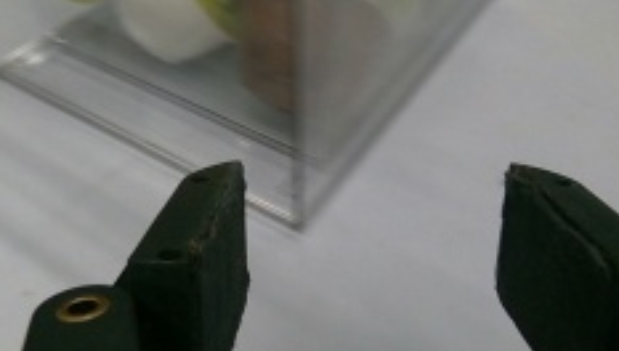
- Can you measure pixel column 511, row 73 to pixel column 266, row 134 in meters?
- 0.112 meters
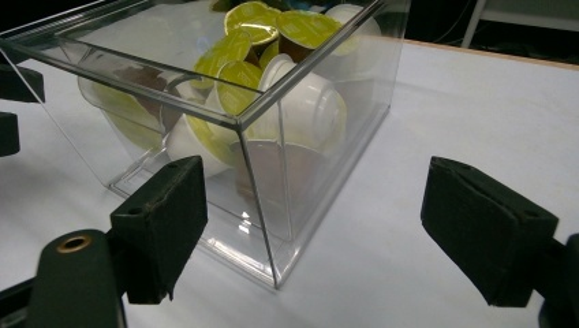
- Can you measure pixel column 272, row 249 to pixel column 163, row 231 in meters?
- 0.082 meters
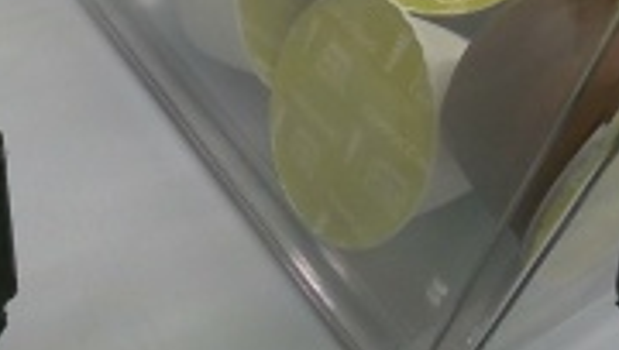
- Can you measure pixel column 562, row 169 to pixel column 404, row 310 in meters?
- 0.061 meters
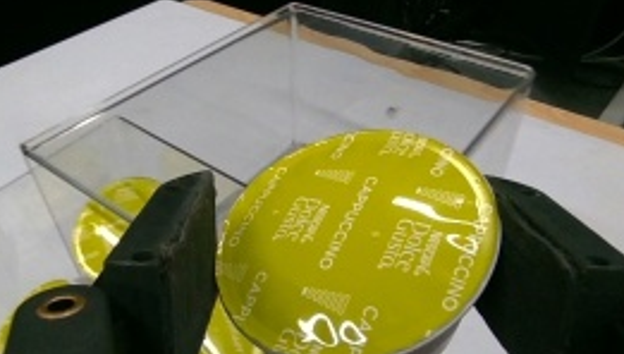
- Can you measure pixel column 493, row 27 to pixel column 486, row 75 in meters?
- 1.681 meters
